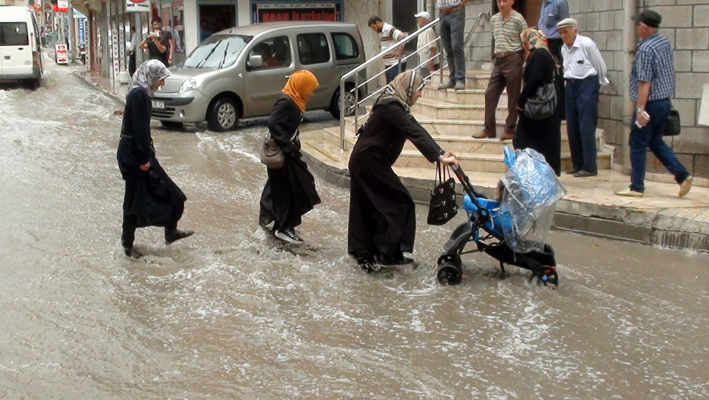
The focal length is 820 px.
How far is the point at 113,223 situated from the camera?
27.2 feet

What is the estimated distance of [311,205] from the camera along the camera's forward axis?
289 inches

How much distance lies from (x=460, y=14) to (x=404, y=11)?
895 centimetres

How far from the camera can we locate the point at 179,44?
2188 cm

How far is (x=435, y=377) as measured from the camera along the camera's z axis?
462 cm

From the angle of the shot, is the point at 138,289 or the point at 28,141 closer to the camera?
the point at 138,289

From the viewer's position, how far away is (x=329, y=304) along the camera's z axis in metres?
5.85

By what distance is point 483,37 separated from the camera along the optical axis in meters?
13.4

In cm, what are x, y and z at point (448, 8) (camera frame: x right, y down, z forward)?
(132, -268, 1150)

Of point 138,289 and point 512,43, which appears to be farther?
point 512,43

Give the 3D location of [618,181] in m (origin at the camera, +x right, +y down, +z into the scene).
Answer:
(2.97, -0.20, 9.20)

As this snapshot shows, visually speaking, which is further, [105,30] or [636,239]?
[105,30]

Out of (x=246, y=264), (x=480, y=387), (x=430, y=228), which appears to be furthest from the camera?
(x=430, y=228)

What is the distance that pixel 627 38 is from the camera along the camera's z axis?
30.7 ft

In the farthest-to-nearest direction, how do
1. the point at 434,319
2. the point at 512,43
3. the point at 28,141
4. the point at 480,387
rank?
1. the point at 28,141
2. the point at 512,43
3. the point at 434,319
4. the point at 480,387

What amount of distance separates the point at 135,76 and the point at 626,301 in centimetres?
426

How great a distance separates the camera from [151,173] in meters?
6.93

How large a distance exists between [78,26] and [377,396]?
50124 mm

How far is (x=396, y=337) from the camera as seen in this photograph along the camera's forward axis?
5.22 meters

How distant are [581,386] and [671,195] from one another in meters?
4.57

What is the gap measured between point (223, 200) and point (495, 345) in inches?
199

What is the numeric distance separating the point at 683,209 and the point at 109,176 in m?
7.01

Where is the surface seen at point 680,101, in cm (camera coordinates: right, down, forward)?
(361, -109, 905)
